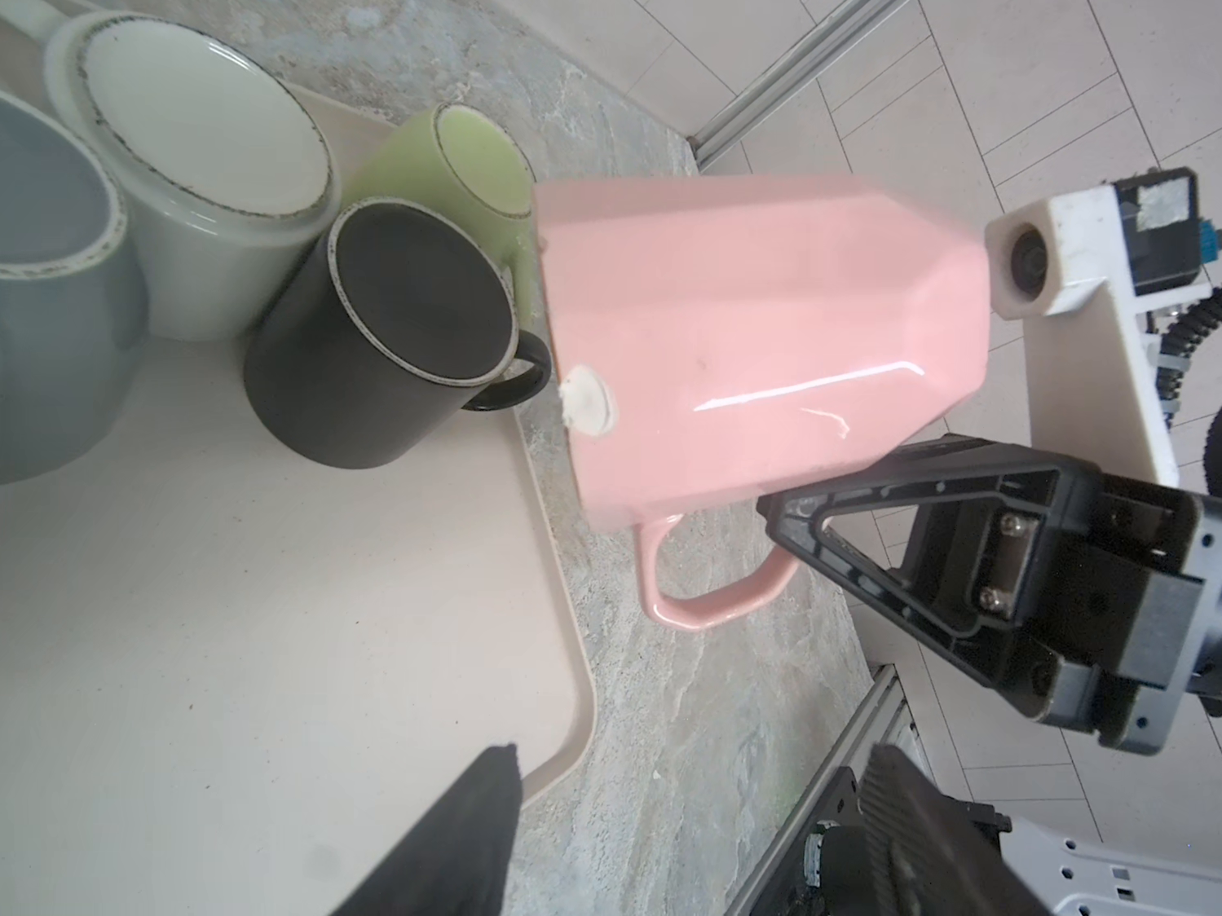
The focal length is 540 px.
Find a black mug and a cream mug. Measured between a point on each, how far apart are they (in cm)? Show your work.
Black mug: at (390, 336), depth ≈ 20.4 cm
Cream mug: at (210, 147), depth ≈ 19.0 cm
Offset in the image plane ≈ 8.0 cm
Depth offset = 20.4 - 19.0 = 1.4 cm
Straight-line distance = √(offset in the image plane² + depth offset²) = √(8.0² + 1.4²) = 8.1 cm
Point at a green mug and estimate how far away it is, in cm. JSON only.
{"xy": [450, 164], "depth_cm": 24.4}
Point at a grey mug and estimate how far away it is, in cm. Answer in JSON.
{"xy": [42, 292], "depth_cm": 13.2}
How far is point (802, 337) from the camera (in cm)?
12.0
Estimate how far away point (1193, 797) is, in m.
0.566
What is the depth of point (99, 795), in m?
0.178
